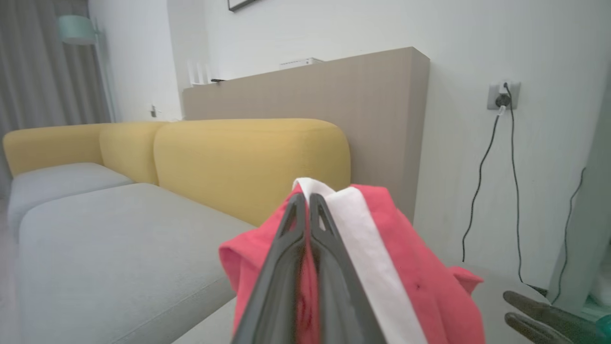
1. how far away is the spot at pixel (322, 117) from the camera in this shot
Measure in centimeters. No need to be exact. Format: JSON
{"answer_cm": 94}
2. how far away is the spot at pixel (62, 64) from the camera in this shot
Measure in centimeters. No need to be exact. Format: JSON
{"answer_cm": 231}
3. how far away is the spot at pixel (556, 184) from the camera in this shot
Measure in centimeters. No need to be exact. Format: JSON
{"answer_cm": 76}
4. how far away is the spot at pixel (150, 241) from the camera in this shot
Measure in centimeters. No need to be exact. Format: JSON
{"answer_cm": 63}
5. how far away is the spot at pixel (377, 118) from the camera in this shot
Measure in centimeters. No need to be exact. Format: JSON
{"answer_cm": 81}
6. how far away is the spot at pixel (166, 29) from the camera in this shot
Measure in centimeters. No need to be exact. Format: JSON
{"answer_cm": 149}
